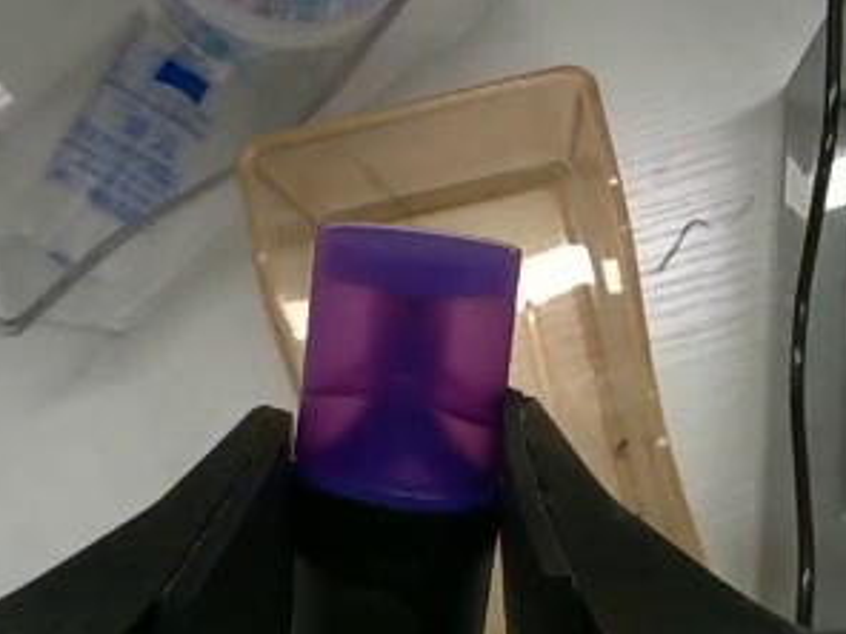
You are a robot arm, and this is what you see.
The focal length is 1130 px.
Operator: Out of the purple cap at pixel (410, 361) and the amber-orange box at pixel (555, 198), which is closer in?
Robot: purple cap
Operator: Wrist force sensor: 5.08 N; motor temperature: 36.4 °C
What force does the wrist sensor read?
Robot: The wrist force sensor reads 5.08 N.
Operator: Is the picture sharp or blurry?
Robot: Somewhat blurry and soft
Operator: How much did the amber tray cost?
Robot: I can't tell the tray's price from the photo.
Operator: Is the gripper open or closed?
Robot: It is partly open, with its fingers on either side of a purple object.
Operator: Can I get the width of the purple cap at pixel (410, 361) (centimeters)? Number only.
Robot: 2.4
